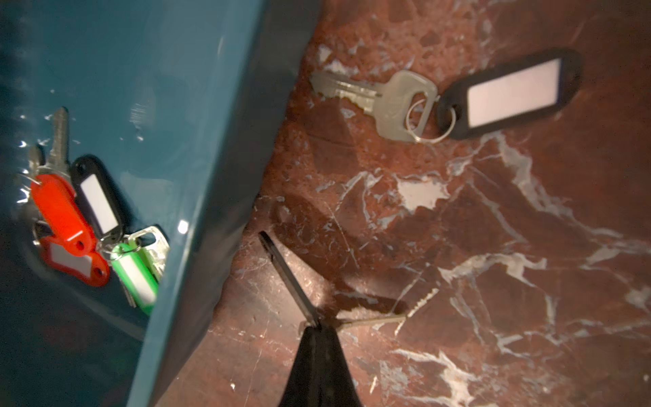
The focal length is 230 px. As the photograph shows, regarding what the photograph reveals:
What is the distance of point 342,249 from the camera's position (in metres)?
0.115

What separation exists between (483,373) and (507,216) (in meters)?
0.076

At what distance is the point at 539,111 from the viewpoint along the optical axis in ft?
0.284

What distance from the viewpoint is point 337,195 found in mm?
110

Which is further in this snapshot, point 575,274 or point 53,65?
point 53,65

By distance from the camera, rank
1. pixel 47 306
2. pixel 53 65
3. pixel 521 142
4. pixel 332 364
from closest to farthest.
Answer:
pixel 332 364, pixel 521 142, pixel 53 65, pixel 47 306

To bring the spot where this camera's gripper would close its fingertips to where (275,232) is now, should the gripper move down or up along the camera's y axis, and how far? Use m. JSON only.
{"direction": "up", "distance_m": 0.038}

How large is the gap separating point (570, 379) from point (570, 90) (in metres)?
0.121

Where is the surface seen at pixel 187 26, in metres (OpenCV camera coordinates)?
(-0.059, -0.076, 0.103)

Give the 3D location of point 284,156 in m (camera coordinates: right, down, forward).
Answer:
(-0.016, -0.022, 0.111)

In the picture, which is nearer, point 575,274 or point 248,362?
point 575,274

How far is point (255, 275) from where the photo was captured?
0.127 meters

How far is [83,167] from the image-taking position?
12.9 centimetres

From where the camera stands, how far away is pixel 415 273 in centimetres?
11.0

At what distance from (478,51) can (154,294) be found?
0.640ft

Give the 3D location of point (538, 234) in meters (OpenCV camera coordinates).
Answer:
(0.094, 0.012, 0.097)

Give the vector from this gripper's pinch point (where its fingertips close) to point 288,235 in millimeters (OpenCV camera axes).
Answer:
(-16, -36, 23)

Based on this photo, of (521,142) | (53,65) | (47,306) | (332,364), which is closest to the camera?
(332,364)

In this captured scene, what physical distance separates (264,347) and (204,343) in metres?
0.040

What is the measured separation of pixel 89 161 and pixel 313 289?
0.460 ft

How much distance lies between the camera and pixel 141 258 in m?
0.132

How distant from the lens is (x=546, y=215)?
9.5cm

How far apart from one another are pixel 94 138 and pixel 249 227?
0.097 m

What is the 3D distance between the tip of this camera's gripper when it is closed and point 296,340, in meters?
0.044

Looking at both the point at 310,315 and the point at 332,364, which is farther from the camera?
the point at 310,315

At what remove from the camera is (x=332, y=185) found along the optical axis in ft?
0.358

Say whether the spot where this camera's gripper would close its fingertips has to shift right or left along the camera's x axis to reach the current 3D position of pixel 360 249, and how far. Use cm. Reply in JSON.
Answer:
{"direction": "right", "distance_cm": 2.0}
